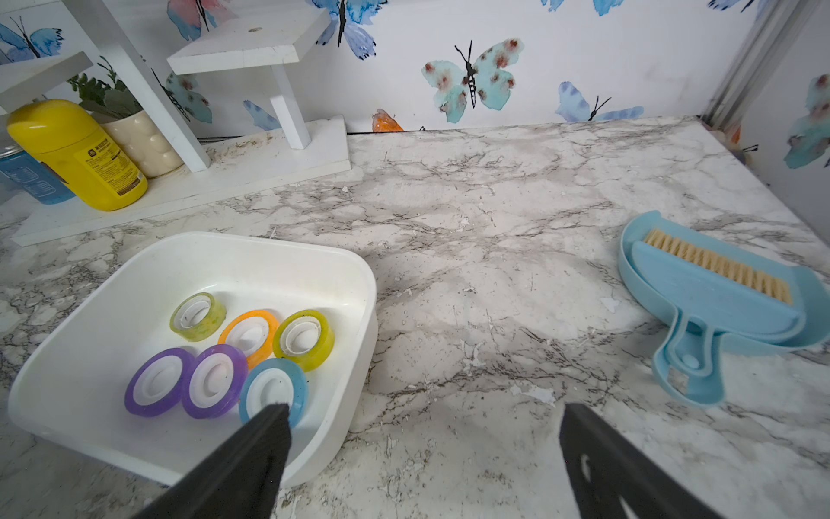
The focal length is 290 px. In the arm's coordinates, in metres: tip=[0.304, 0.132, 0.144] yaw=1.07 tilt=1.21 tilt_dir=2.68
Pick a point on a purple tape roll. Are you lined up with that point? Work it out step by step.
Purple tape roll: pixel (157, 388)
Spot straight below the gripper: (439, 485)
Gap right in the picture ≈ -0.245 m
Gap up in the picture ≈ 0.066 m
Picture right, in the arm's axes = (cos(yaw), sin(yaw)) = (cos(1.07), sin(1.07)) = (0.480, 0.877)
Picture up, in the arm's axes = (-sin(yaw), cos(yaw)) = (-0.877, 0.480)
Move = gap right * picture right + gap up * picture up = -0.245 * (0.480, 0.877) + 0.066 * (-0.877, 0.480) = (-0.175, -0.183) m
Goal = tip + move = (0.304, 0.132) + (-0.175, -0.183) = (0.129, -0.051) m
Distance to move = sqrt((-0.175)^2 + (-0.183)^2) = 0.253 m
Lined up (within 0.02 m)? 0.253 >= 0.02, so no
